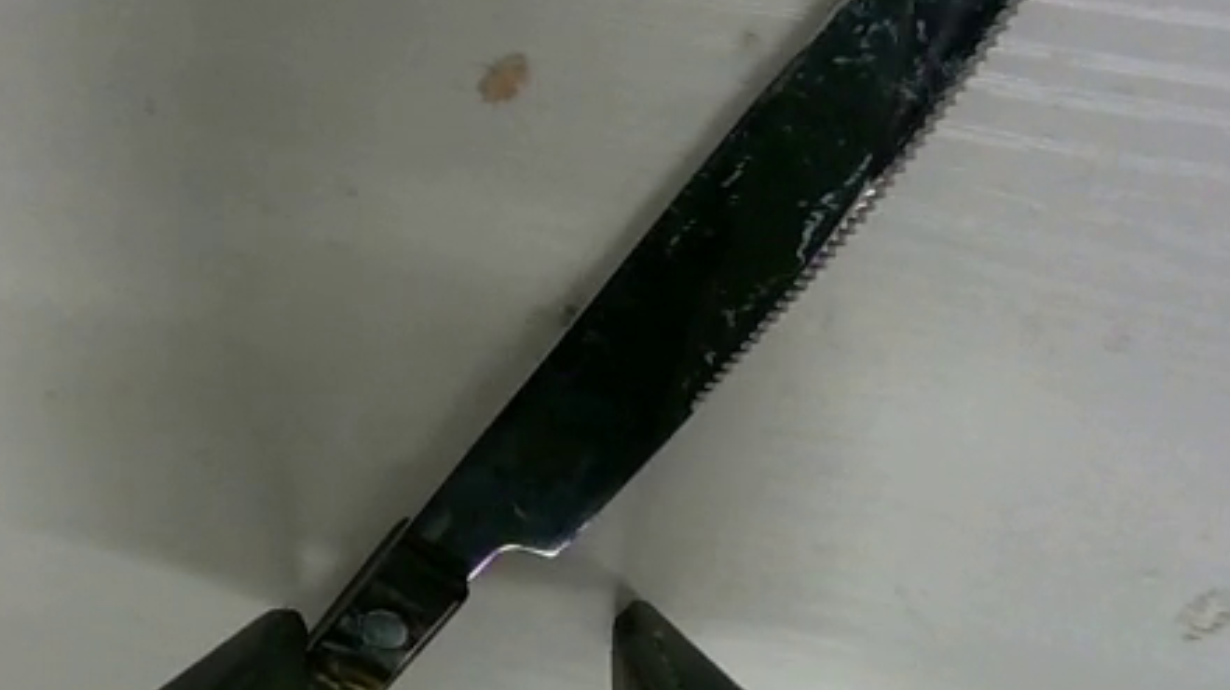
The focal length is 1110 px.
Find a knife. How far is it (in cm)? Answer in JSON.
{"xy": [792, 177], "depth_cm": 11.3}
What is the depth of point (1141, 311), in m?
0.119
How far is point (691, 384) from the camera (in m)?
0.127
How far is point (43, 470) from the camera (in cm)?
14.8
